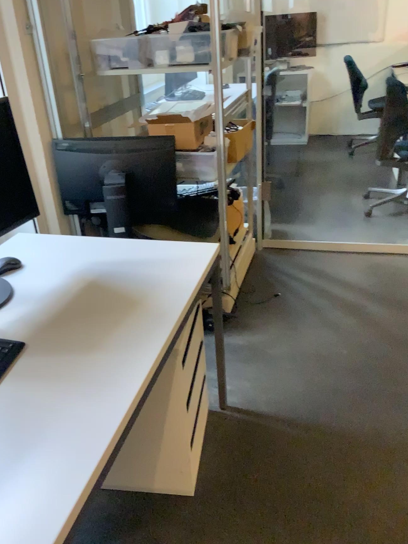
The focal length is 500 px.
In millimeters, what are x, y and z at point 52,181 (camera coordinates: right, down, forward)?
(-708, -425, 2345)

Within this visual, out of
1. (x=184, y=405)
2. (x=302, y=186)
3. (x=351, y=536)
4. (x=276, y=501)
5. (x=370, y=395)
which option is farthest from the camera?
(x=302, y=186)

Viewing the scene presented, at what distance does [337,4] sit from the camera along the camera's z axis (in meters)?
2.65

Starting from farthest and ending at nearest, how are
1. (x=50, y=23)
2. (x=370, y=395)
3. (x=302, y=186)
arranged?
(x=302, y=186), (x=50, y=23), (x=370, y=395)

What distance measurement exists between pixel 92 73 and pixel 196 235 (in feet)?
3.28

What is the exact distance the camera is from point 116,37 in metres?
2.61

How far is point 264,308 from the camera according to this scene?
107 inches

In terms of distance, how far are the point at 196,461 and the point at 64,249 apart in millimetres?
891

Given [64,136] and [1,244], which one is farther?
[64,136]

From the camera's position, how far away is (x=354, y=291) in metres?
2.80

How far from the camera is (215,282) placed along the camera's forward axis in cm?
272

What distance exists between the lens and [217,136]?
237cm

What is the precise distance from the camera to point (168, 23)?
2.33 meters

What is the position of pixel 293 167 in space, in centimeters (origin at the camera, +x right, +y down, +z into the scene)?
(86, -101, 485)

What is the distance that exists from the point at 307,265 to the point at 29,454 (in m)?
2.42

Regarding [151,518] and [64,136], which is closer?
[151,518]

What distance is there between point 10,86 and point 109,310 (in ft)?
4.20

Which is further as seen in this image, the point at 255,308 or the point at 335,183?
the point at 335,183

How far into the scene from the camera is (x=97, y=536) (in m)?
1.57

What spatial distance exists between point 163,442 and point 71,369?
22.2 inches

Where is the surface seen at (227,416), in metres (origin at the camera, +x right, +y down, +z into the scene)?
(0.09, 0.57, 1.99)

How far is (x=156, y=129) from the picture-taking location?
7.72 ft

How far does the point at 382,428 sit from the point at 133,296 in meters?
1.11
